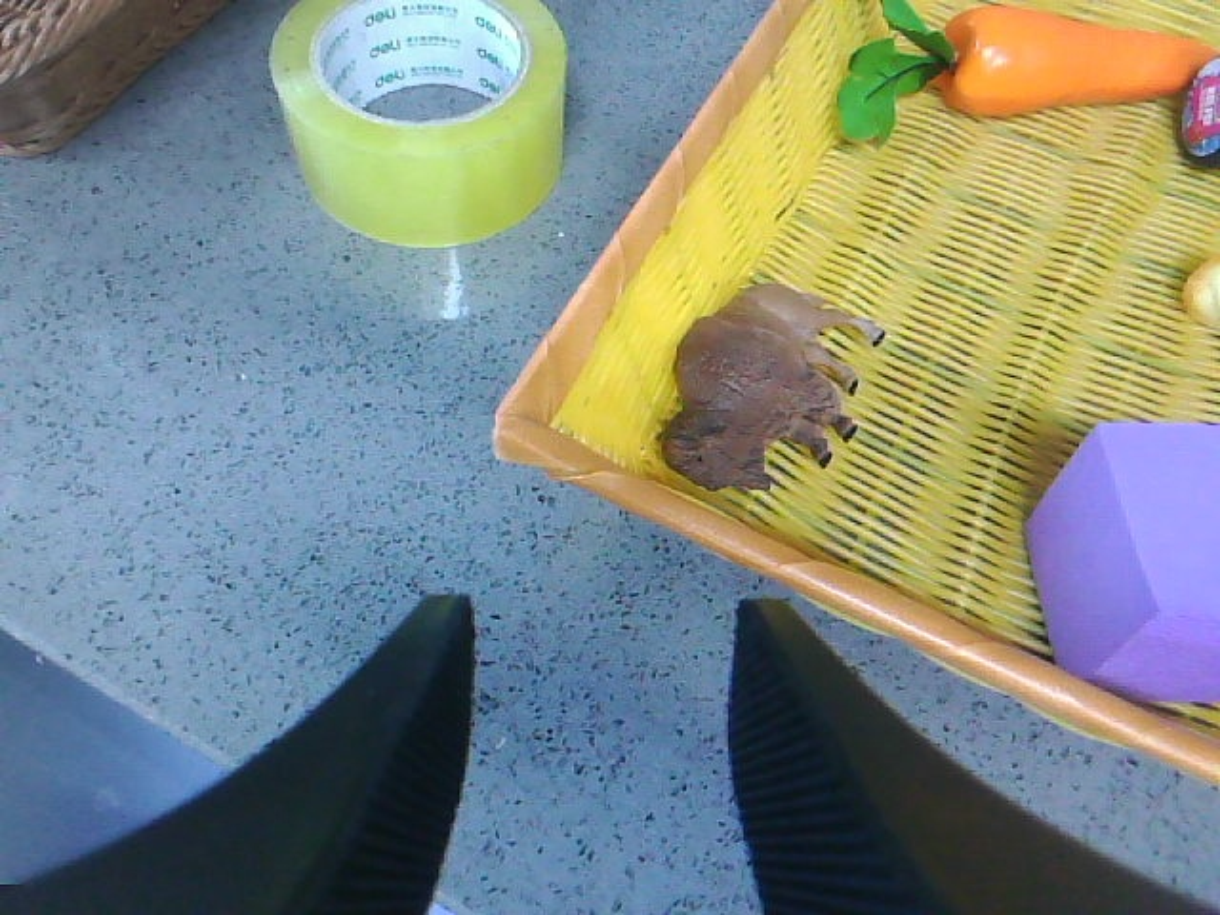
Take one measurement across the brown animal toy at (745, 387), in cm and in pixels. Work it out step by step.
Real size: about 5.9 cm
Edge pixels: (675, 366), (855, 421)
Apparent size = sqrt((855 - 675)^2 + (421 - 366)^2) = 188 px
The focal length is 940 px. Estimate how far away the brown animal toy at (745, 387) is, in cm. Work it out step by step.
Depth = focal length * real size / apparent size = 940 * 5.9 / 188 = 29.5 cm
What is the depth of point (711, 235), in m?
0.314
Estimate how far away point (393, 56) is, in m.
0.401
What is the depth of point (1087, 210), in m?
0.385
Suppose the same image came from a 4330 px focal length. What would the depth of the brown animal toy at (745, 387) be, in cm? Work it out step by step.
Depth = focal length * real size / apparent size = 4330 * 5.9 / 188 = 135.9 cm
